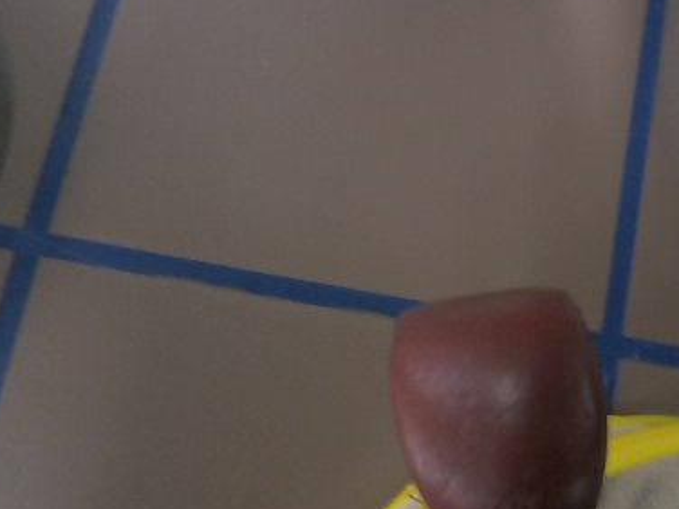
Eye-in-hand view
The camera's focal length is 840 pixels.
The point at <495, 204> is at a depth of 14.4in.
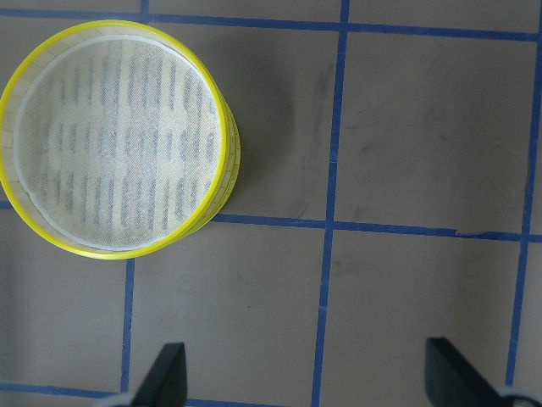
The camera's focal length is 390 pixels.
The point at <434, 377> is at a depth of 5.4in.
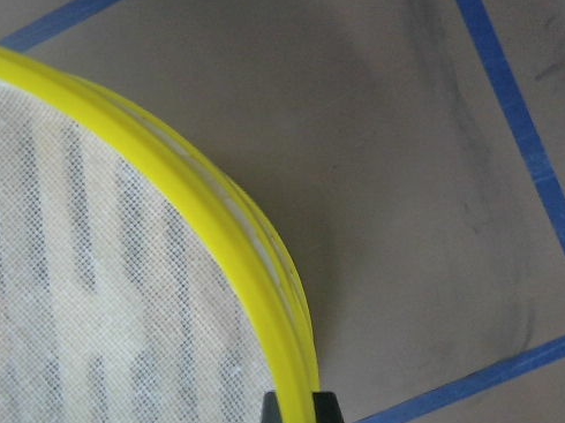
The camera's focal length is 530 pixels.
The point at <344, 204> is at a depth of 9.8in.
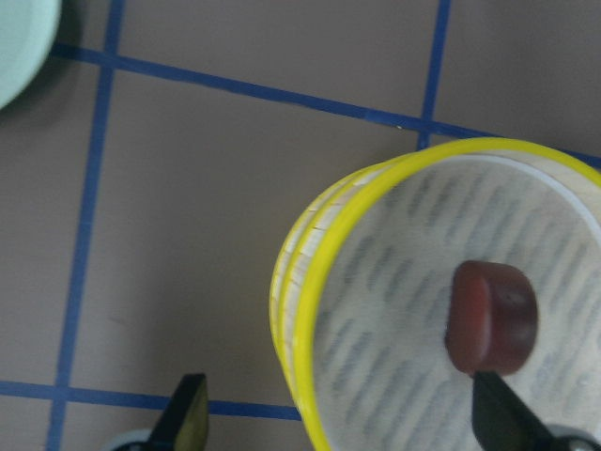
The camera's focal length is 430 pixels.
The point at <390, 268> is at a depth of 9.9in.
